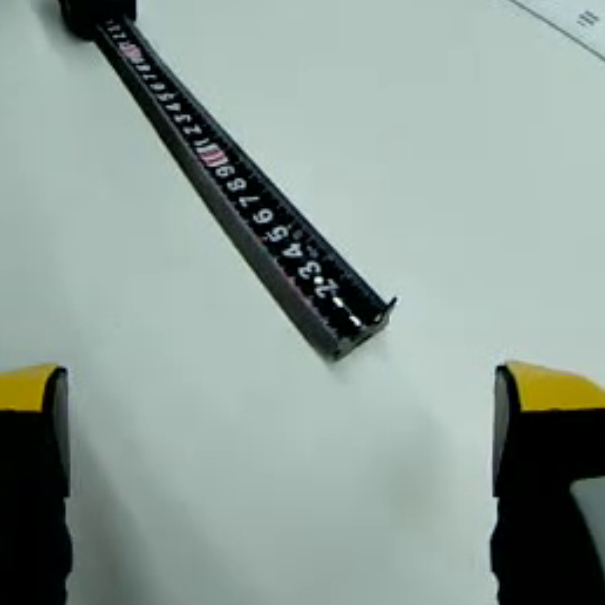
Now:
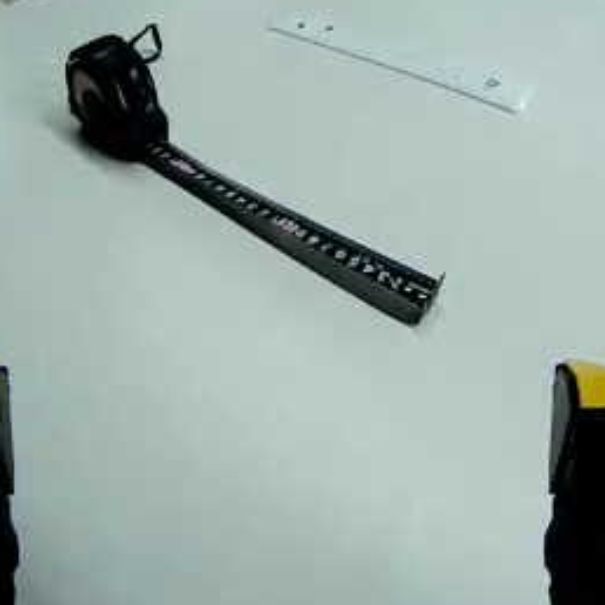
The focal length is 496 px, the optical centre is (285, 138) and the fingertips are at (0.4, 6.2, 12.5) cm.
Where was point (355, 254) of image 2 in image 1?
[284, 222]
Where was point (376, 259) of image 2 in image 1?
[310, 238]
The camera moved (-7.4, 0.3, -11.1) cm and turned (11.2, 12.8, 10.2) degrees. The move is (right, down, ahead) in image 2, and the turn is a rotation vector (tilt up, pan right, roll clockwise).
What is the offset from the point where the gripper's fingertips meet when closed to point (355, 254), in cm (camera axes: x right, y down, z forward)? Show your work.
Match in image 1: (284, 222)
Lens distortion: small
Without the rotation = (284, 222) rotated by (-11.2, -12.8, -10.2) degrees = (194, 339)
Shift in x = 194 - 355 = -161 px
Pixels from centre = 194 - 285 = -91 px
Depth = (focal length * move right - pixels from centre * move ahead) / shift = (496 * (-7.4) - (-91) * (-11.1)) / (-161) = (-3670.4 - 1010.1) / (-161) = -4680.5 / (-161) = 29.1 cm
Right of the camera ~ 4.2 cm
Down from the camera ~ 7.0 cm
Offset = (right, down, depth) - fingertips = (4.2, 7.0, 29.1) - (0.4, 6.2, 12.5) = (3.8, 0.8, 16.6) cm
Between the fingers? no
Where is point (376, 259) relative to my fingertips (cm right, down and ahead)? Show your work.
Match in image 1: (310, 238)
Lens distortion: small
Without the rotation = (310, 238) rotated by (-11.2, -12.8, -10.2) degrees = (225, 350)
Shift in x = 225 - 376 = -151 px
Pixels from centre = 225 - 285 = -60 px
Depth = (focal length * move right - pixels from centre * move ahead) / shift = (496 * (-7.4) - (-60) * (-11.1)) / (-151) = (-3670.4 - 666) / (-151) = -4336.4 / (-151) = 28.7 cm
Right of the camera ~ 5.4 cm
Down from the camera ~ 7.2 cm
Offset = (right, down, depth) - fingertips = (5.4, 7.2, 28.7) - (0.4, 6.2, 12.5) = (5.0, 1.0, 16.2) cm
Between the fingers? no
